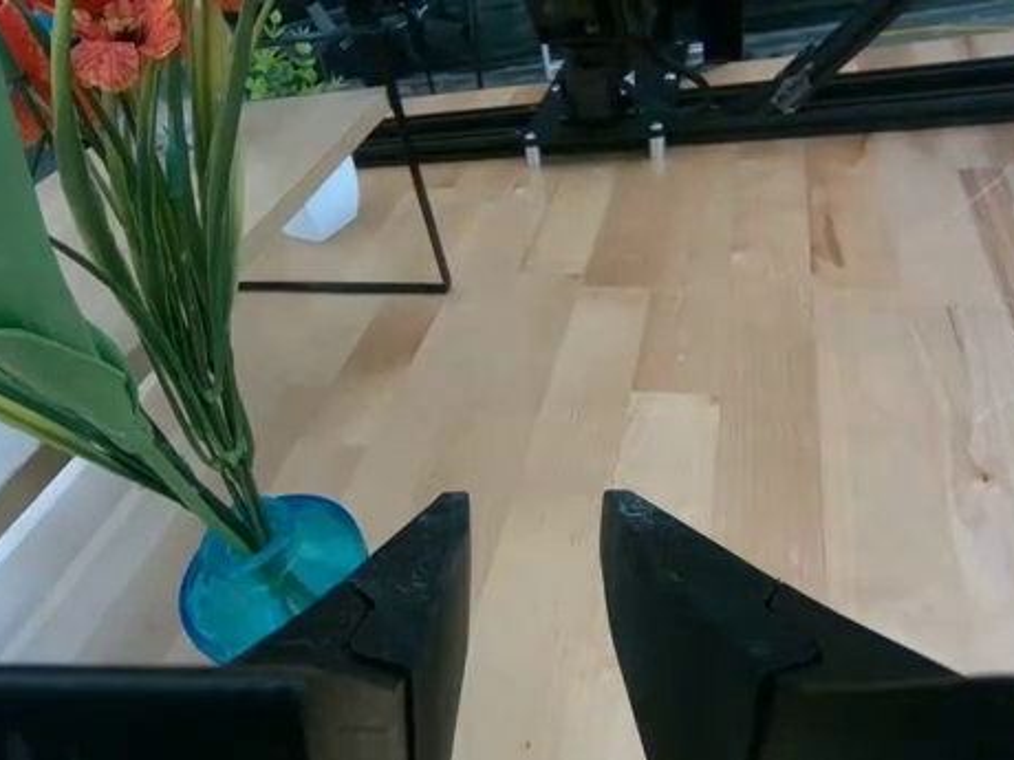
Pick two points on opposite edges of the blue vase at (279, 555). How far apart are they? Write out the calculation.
True size ≈ 7.0 cm
Endpoints: (184, 621), (344, 512)
Size in pixels = √((344 − 184)² + (621 − 512)²) = 194 px
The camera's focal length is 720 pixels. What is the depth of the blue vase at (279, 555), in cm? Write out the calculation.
Depth = focal length × true size ÷ size in pixels = 720 × 7.0 ÷ 194 = 26.0 cm
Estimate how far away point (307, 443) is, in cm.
43.0
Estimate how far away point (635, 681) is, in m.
0.089
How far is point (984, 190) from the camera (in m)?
0.468
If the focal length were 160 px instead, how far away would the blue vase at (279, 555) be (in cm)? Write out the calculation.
Depth = focal length × true size ÷ size in pixels = 160 × 7.0 ÷ 194 = 5.8 cm
